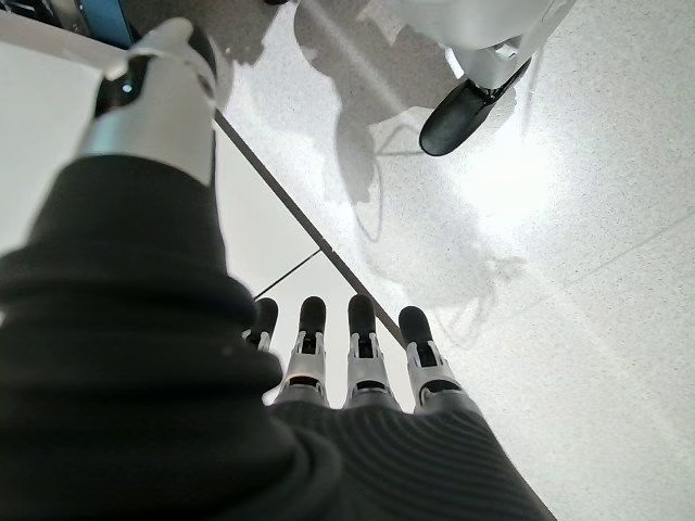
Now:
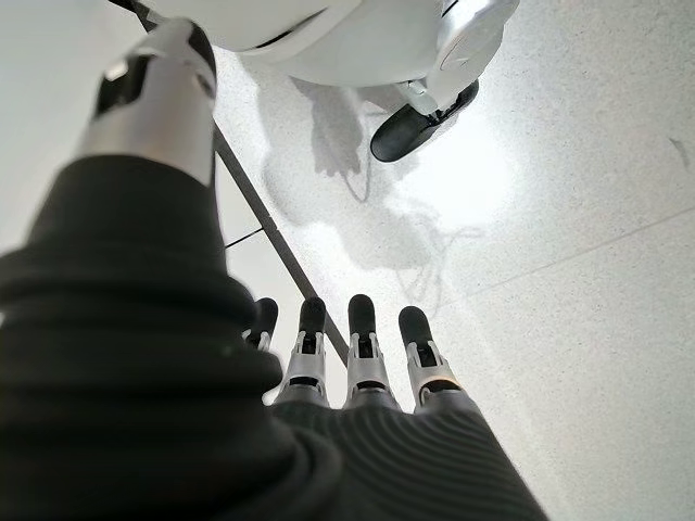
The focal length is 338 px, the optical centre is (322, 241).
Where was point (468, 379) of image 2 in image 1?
[588, 385]
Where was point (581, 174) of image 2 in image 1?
[673, 122]
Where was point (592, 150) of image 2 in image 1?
[679, 93]
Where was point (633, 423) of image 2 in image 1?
out of view
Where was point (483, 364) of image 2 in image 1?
[604, 364]
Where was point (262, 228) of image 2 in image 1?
[319, 251]
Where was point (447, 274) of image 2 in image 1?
[537, 265]
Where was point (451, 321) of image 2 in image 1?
[552, 320]
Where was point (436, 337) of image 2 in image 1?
[537, 341]
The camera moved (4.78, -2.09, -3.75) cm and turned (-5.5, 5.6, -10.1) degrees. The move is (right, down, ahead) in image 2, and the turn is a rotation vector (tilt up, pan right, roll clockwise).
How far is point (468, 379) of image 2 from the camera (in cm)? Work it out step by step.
Match in image 1: (588, 385)
Lens distortion: too large to triangulate
Estimated depth ≈ 64.5 cm
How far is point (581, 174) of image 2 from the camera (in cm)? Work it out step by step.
Match in image 1: (673, 122)
Lens distortion: too large to triangulate
Estimated depth ≈ 52.3 cm
